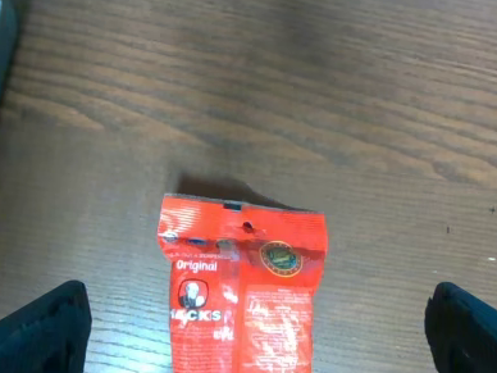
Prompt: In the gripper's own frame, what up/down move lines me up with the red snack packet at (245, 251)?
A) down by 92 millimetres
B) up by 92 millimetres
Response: A)

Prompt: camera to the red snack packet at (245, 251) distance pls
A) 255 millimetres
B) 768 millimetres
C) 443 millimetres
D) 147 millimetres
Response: A)

